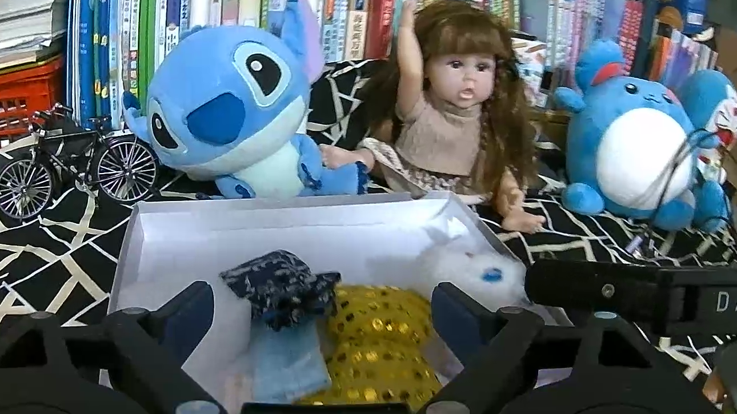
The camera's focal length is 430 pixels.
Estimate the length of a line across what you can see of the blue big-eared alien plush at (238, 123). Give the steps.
Real span ≈ 15.3 cm
Endpoints: (207, 26), (262, 196)
Span in the image = √((262 − 207)² + (196 − 26)²) = 179 px
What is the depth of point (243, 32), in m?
0.327
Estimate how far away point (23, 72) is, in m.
0.316
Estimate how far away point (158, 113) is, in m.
0.322
